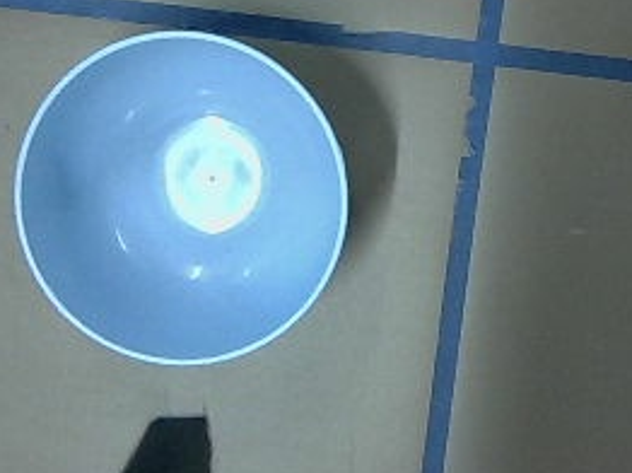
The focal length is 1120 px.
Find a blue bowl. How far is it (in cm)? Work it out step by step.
Pixel: (182, 201)
Edges: (15, 197), (346, 197)
Apparent span = 346 − 15 = 331 px
Real span ≈ 13.4 cm
Distance from the camera = focal length × real span / apparent span = 1120 × 13.4 / 331 = 45.3 cm
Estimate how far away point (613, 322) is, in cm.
50.4
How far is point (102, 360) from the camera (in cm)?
52.0
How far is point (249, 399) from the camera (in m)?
0.52
